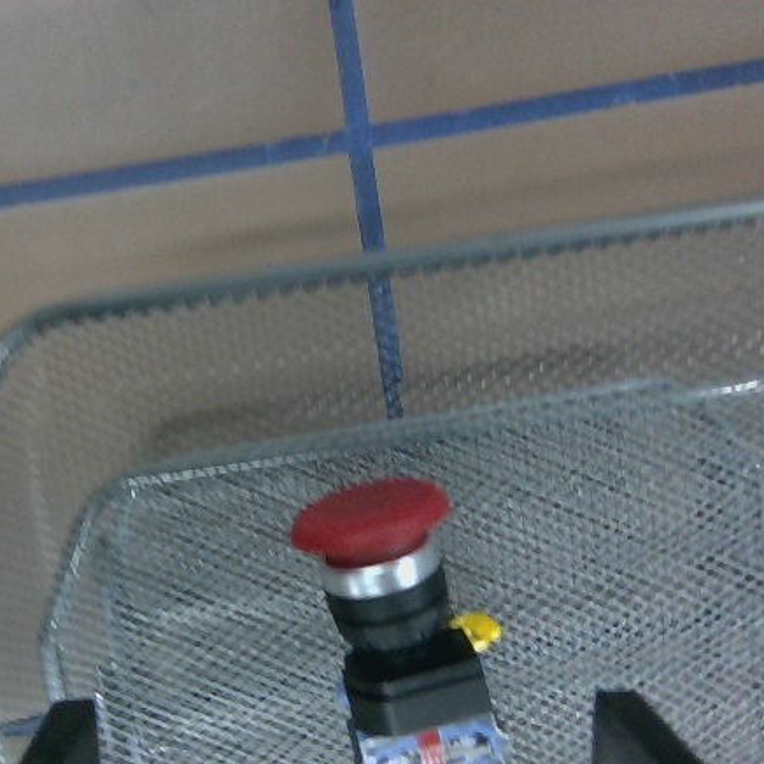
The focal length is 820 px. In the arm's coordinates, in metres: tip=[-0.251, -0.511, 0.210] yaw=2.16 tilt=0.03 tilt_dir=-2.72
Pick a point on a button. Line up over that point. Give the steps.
Button: pixel (391, 633)
Going straight down, the gripper lands at: (313, 551)
Gap right in the picture ≈ 0.026 m
Gap up in the picture ≈ -0.027 m
Picture right, in the arm's axes = (cos(yaw), sin(yaw)) = (cos(2.16), sin(2.16)) = (-0.556, 0.831)
Picture up, in the arm's axes = (-sin(yaw), cos(yaw)) = (-0.831, -0.556)
Move = gap right × picture right + gap up × picture up = 0.026 × (-0.556, 0.831) + (-0.027) × (-0.831, -0.556) = (0.008, 0.037) m
New position = tip + move = (-0.251, -0.511) + (0.008, 0.037) = (-0.243, -0.474) m
Distance to move = √(0.008² + 0.037²) = 0.038 m
Lined up before the move (within 0.02 m)? 0.038 ≥ 0.02, so no
